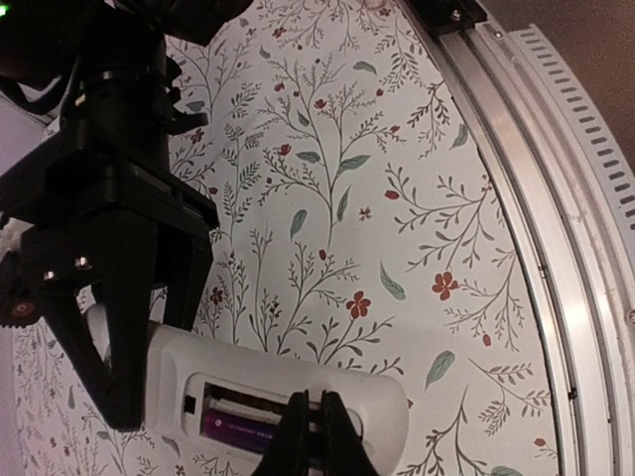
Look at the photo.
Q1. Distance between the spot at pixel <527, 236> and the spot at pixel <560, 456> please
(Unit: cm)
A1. roughly 16.3 cm

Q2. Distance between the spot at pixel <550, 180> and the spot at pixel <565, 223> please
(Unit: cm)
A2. roughly 3.5 cm

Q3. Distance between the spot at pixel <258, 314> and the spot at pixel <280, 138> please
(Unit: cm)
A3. roughly 16.1 cm

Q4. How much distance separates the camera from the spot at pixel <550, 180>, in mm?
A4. The camera is 214 mm from the spot at pixel <550, 180>.

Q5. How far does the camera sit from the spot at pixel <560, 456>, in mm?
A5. That's 156 mm.

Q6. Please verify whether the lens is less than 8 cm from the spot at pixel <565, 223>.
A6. No.

